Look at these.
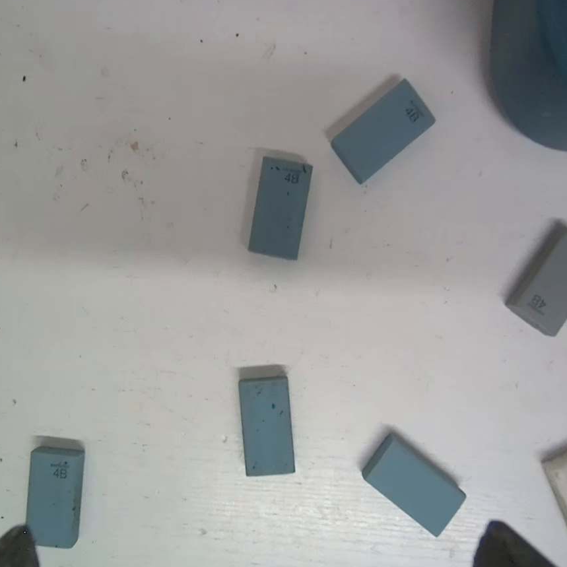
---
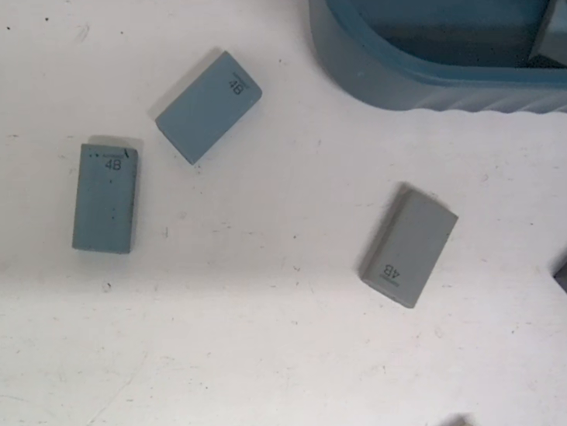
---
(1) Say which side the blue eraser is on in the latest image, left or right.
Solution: left
